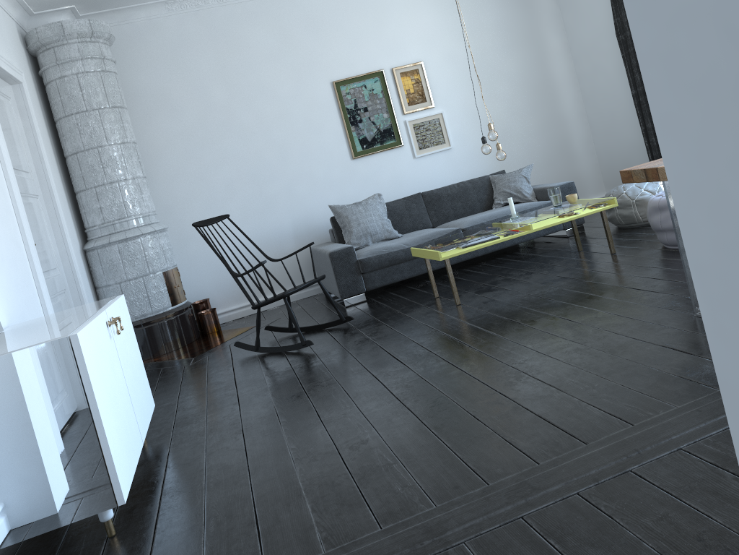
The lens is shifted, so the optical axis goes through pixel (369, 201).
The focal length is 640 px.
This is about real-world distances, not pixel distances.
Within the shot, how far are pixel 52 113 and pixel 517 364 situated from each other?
15.7 feet

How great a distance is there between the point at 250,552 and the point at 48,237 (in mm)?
3510

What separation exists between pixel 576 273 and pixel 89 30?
4.34 metres

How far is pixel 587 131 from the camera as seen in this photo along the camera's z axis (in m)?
7.16

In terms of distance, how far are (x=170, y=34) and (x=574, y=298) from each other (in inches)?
176

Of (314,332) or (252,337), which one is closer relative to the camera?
(314,332)

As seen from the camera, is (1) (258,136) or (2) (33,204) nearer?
(2) (33,204)

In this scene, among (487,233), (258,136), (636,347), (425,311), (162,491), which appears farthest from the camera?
(487,233)

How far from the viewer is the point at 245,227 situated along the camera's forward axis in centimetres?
621

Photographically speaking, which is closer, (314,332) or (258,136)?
(314,332)

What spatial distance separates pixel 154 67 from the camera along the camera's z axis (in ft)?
19.8

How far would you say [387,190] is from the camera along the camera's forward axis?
259 inches

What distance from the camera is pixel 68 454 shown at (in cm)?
215

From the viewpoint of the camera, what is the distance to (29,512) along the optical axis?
2114 millimetres

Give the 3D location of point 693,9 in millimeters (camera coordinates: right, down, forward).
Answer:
(200, -119, 393)

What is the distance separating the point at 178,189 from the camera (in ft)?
19.9

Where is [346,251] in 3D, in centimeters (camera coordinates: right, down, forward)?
(-19, 42, 527)

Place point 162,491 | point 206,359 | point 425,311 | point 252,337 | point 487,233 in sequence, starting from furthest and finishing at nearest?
point 487,233, point 252,337, point 206,359, point 425,311, point 162,491

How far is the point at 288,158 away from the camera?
6332 mm

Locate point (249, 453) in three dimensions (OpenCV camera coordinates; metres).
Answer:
(-0.50, 1.06, 2.67)

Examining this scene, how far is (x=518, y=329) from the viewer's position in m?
3.40

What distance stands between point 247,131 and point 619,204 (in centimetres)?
350

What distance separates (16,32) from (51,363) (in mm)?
4008
